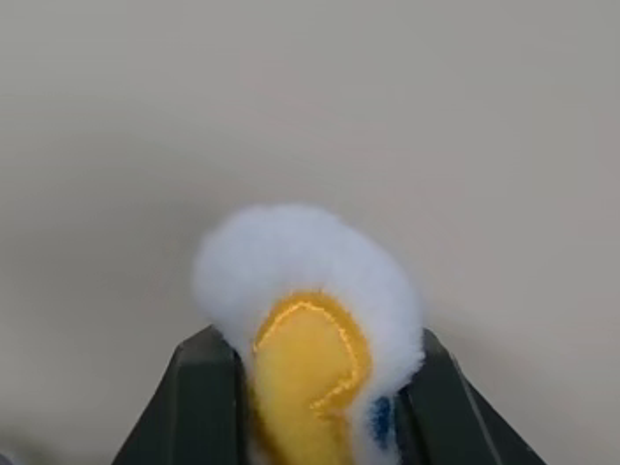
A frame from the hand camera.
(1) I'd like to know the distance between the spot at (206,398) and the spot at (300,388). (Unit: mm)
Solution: 10 mm.
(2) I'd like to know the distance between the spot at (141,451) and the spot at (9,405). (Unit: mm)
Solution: 65 mm.
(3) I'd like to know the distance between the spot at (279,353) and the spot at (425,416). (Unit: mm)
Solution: 16 mm.
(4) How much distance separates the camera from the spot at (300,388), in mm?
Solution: 70 mm.
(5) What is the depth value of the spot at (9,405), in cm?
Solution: 11 cm.
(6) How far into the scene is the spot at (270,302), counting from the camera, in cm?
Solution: 8 cm.
